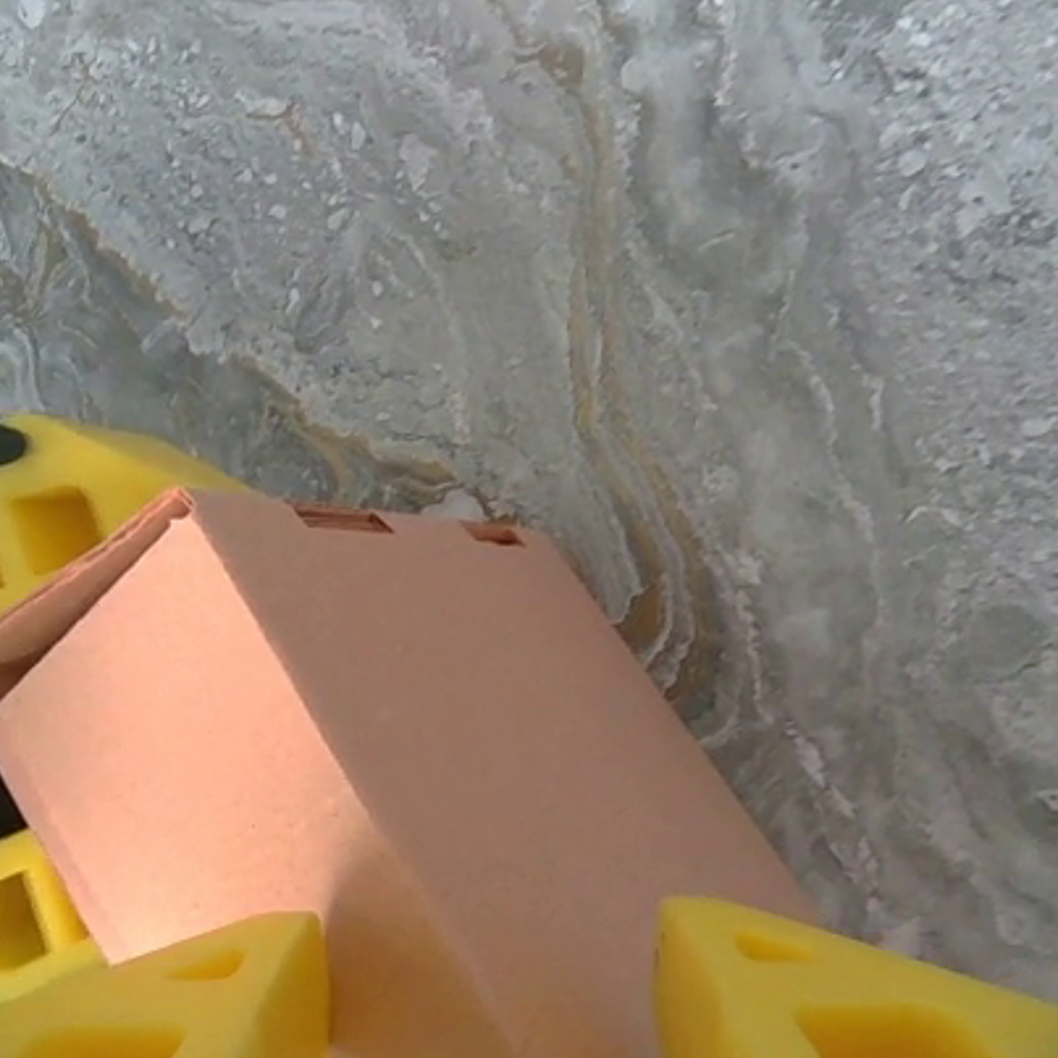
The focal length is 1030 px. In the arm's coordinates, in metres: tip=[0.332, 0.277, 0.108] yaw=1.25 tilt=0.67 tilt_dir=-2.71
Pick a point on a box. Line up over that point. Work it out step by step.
Box: pixel (397, 773)
Spot straight below the gripper: (493, 949)
Error right in the image: about -0.012 m
Error up in the image: about 0.015 m
Image right, in the arm's axes = (cos(yaw), sin(yaw)) = (cos(1.25), sin(1.25)) = (0.315, 0.949)
Image up, in the arm's axes = (-sin(yaw), cos(yaw)) = (-0.949, 0.315)
Move = error right * image right + error up * image up = -0.012 * (0.315, 0.949) + 0.015 * (-0.949, 0.315) = (-0.018, -0.007) m
Target = tip + move = (0.332, 0.277) + (-0.018, -0.007) = (0.314, 0.270) m
Distance to move = sqrt((-0.018)^2 + (-0.007)^2) = 0.019 m
Lined up to begin with (within 0.02 m)? 0.019 < 0.02, so yes
